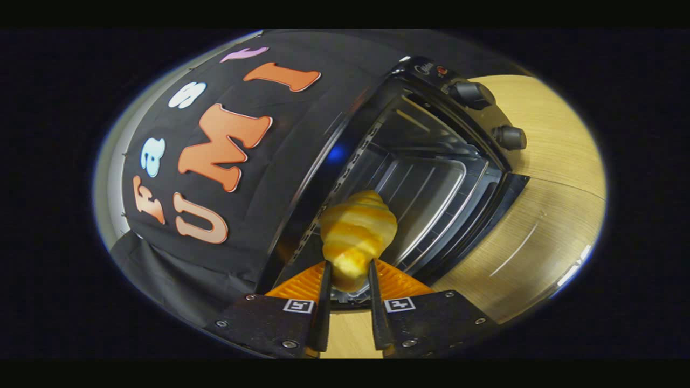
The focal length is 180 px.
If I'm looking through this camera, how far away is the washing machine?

can't see any washing machine

